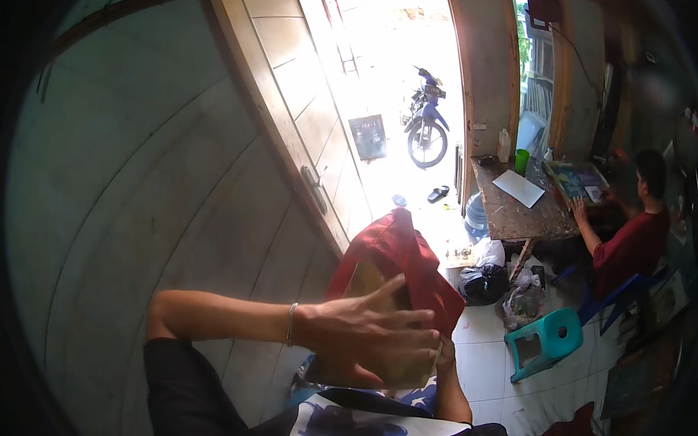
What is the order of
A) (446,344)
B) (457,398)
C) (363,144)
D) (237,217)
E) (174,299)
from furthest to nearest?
(363,144) → (237,217) → (446,344) → (457,398) → (174,299)

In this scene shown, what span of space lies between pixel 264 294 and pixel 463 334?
1233 mm

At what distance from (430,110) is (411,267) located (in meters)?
2.821

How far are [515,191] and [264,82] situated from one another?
139.7cm

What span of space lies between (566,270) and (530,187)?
2.278 feet

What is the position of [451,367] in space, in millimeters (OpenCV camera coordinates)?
(273, 411, 488)

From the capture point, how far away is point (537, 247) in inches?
53.13

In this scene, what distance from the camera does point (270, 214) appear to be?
92.8 cm

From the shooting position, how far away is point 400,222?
0.334 metres

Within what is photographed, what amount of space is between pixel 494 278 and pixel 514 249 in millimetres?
481

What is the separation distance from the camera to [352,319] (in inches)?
9.90

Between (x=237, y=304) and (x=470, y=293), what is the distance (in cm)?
146.3

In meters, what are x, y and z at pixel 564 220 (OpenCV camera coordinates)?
(1.213, 0.018, 0.875)

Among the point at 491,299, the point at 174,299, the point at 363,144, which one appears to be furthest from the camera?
the point at 363,144

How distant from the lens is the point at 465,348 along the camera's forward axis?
118.2 centimetres

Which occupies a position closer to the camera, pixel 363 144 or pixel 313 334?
pixel 313 334

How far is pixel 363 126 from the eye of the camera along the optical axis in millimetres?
3036

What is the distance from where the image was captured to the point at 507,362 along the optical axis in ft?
3.333

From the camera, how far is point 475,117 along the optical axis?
1.253 m

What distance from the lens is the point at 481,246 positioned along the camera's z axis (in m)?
1.574

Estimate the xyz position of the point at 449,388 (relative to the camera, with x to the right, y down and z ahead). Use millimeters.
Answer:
(246, 433, 423)

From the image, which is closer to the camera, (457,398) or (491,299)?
(457,398)

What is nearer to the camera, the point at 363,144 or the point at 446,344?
the point at 446,344
